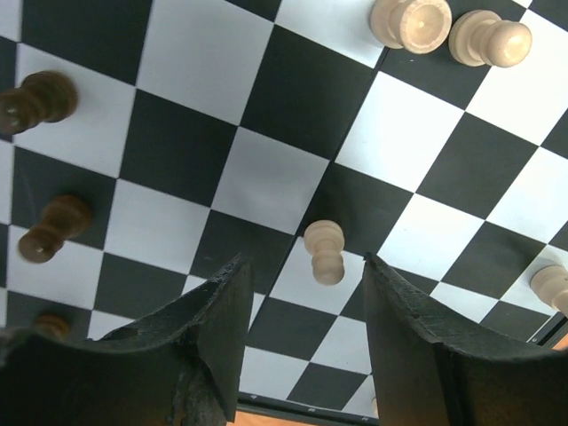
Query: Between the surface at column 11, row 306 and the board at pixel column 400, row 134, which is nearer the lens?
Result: board at pixel column 400, row 134
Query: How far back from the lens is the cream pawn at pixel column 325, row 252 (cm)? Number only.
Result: 14.2
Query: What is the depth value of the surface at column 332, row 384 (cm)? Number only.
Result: 21.0
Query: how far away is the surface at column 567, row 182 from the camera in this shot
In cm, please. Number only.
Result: 14.7
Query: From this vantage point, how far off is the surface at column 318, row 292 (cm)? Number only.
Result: 17.6
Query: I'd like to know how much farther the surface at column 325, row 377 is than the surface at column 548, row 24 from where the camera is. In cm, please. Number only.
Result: 8.8
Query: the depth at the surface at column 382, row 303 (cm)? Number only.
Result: 10.7
